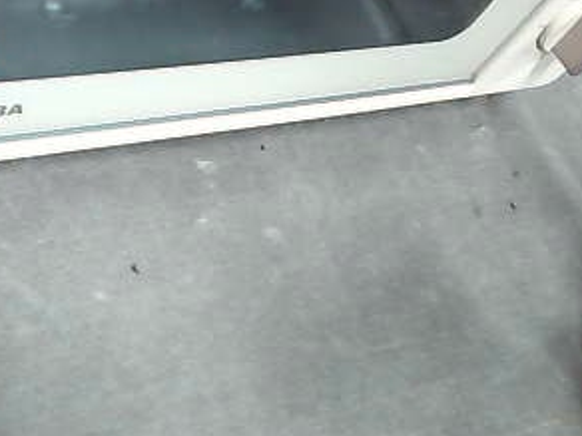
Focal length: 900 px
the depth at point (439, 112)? It's 20.0 in away.
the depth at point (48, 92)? It's 12.4 in away.
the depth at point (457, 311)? It's 17.1 in away.
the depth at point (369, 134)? It's 18.7 in away.
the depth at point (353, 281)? It's 16.4 in away.
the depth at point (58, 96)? It's 12.5 in away.
